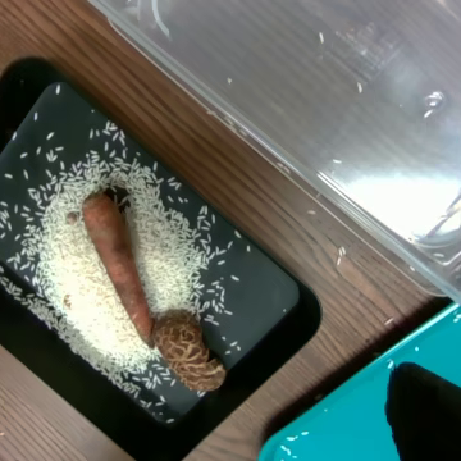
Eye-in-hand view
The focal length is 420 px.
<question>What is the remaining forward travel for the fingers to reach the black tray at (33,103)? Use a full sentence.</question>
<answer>Ignoring sideways offset, the black tray at (33,103) is ahead of the fingertips along the tool axis by 10 inches.</answer>
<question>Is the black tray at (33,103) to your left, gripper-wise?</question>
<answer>yes</answer>
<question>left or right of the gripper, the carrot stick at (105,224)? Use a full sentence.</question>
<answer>From the hand's current position, the carrot stick at (105,224) is to the left.</answer>
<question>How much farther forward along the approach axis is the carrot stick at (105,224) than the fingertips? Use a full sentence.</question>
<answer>The remaining forward travel before the fingers are even with the carrot stick at (105,224) is 8 inches.</answer>
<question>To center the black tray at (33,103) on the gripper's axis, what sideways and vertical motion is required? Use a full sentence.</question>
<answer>To center the black tray at (33,103) on the tool axis, the gripper moves 5 inches left and 1 inch up.</answer>
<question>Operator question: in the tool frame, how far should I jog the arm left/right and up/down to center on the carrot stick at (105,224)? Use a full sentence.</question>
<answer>The alignment correction needed for the carrot stick at (105,224) in gripper coordinates is 2 inches left and 2 inches down.</answer>
